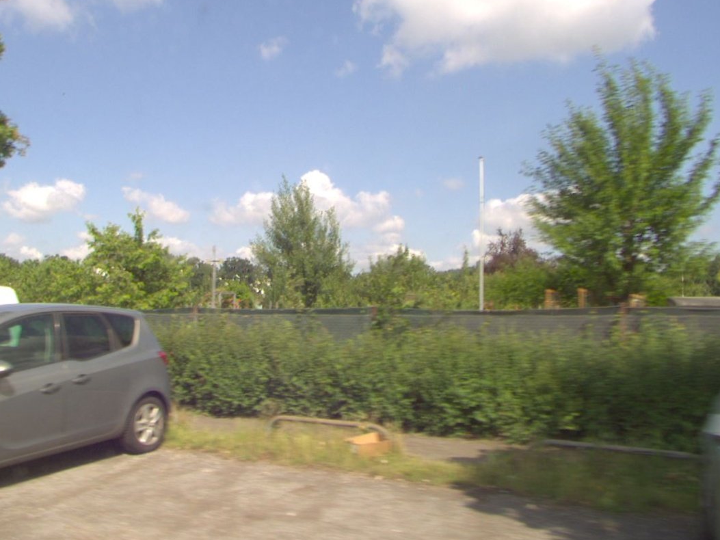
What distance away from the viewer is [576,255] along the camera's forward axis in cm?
1095

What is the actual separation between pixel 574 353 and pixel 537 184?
5.10 meters

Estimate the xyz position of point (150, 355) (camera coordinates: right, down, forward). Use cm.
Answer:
(-231, 89, 710)

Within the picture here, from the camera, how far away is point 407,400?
865 centimetres

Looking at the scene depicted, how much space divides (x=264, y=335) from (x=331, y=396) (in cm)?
138

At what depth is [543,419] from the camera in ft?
26.4

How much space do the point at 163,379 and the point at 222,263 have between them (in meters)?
6.91

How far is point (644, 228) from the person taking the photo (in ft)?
35.9

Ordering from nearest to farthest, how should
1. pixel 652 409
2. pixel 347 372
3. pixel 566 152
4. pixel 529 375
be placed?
pixel 652 409
pixel 529 375
pixel 347 372
pixel 566 152

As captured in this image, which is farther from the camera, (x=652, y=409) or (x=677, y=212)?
(x=677, y=212)

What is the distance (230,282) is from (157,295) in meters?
19.2

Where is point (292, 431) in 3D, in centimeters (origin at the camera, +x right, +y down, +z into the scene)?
(-79, 182, 774)

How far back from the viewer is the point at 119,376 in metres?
6.57

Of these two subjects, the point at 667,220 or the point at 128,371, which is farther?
the point at 667,220

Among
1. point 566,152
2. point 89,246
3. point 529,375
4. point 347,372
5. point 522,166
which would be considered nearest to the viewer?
point 529,375

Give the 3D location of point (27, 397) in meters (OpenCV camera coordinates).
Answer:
(-2.90, 1.07, 5.47)

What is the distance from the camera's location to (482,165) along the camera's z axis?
15.3 meters

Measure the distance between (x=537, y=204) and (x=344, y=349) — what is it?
4.64 meters

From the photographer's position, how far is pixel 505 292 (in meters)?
16.6

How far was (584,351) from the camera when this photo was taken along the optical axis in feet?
27.1

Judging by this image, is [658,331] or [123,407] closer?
[123,407]

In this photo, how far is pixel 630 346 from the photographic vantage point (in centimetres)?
815

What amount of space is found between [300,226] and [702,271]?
2294 cm
